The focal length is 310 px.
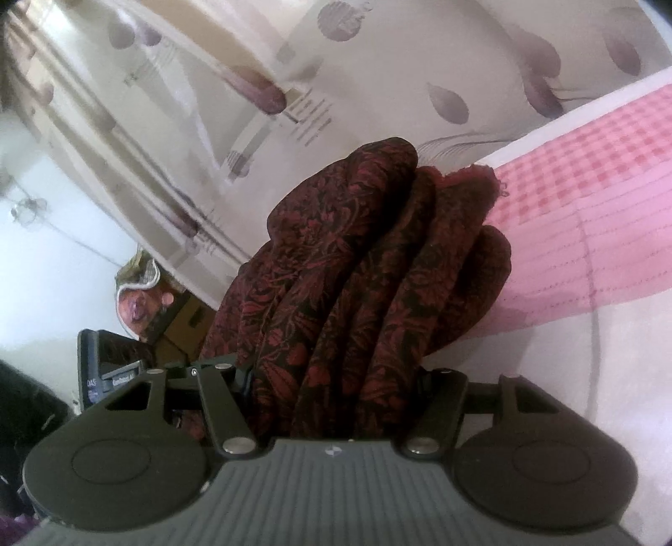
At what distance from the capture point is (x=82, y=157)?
98.8 centimetres

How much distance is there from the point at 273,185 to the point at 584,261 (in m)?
0.687

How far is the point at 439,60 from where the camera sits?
37.1 cm

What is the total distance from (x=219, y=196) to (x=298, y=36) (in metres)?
0.498

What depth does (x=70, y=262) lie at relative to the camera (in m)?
1.315

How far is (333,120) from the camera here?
0.530 meters

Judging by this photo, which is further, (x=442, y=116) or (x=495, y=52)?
(x=442, y=116)

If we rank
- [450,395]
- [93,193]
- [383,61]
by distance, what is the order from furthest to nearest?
[93,193] → [383,61] → [450,395]

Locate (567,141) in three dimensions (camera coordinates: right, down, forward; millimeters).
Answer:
(290, -176, 280)

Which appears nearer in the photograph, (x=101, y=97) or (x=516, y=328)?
(x=516, y=328)

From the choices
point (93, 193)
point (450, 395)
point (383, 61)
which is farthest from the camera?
point (93, 193)

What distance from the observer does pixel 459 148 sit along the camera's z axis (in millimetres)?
471

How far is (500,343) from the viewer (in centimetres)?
19.8

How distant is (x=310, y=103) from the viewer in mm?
510

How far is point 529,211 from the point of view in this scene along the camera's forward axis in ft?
0.875

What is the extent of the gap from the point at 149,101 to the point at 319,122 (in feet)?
1.827

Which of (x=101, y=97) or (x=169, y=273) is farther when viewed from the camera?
(x=169, y=273)

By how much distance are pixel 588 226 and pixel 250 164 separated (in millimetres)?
708

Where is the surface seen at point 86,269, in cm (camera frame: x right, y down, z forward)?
(-141.1, -7.1, 135.8)

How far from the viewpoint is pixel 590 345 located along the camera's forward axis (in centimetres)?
13.5

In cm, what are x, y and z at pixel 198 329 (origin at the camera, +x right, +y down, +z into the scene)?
(-56.4, 19.7, 120.1)

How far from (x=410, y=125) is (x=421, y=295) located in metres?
0.496

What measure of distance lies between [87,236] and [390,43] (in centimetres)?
183.7
